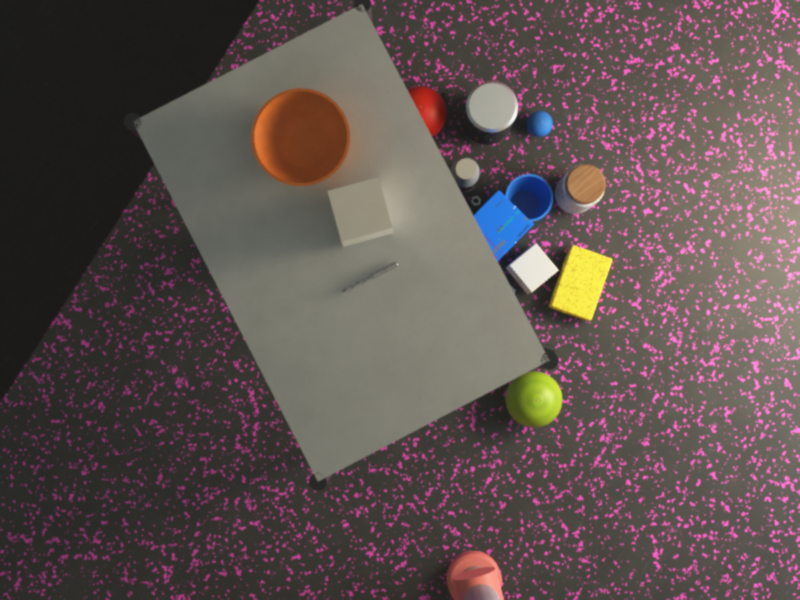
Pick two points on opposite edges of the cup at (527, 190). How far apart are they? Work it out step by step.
True size ~ 6.9 cm
Edge pixels: (515, 178), (548, 211)
Size in pixels = sqrt((548 - 515)**2 + (211 - 178)**2) = 47 px
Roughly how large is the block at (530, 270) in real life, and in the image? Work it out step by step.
True size ~ 5.6 cm
Edge pixels: (517, 281), (546, 257)
Size in pixels = sqrt((546 - 517)**2 + (281 - 257)**2) = 38 px
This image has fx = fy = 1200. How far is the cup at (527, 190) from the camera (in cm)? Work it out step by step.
Depth = focal length * true size / size in pixels = 1200 * 6.9 / 47 = 176.2 cm
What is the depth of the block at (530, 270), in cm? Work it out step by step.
Depth = focal length * true size / size in pixels = 1200 * 5.6 / 38 = 176.8 cm
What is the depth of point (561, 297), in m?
1.768
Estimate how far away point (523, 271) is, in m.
1.754
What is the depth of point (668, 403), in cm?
179.7
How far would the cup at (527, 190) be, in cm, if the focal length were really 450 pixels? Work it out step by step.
Depth = focal length * true size / size in pixels = 450 * 6.9 / 47 = 66.1 cm
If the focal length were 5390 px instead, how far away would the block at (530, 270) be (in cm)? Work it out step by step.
Depth = focal length * true size / size in pixels = 5390 * 5.6 / 38 = 794.3 cm
